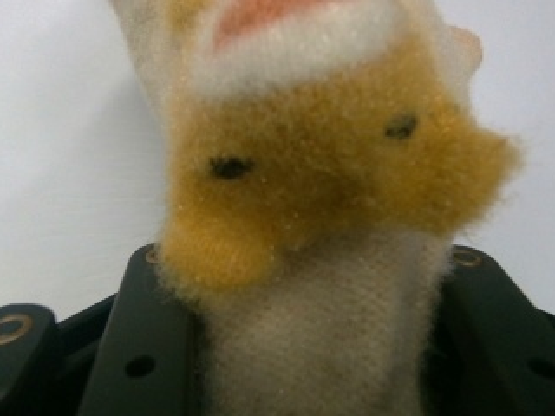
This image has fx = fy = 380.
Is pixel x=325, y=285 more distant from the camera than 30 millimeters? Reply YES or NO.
YES
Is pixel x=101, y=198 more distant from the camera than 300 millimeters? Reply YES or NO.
NO
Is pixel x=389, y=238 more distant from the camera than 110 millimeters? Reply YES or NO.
NO
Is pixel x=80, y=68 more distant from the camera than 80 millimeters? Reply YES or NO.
YES
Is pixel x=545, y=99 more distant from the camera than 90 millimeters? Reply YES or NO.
YES
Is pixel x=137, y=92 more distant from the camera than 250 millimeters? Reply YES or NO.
NO
